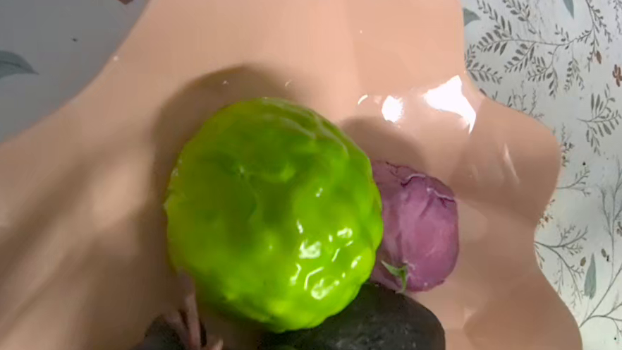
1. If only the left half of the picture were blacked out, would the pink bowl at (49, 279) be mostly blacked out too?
yes
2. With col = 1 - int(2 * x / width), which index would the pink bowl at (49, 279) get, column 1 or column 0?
column 1
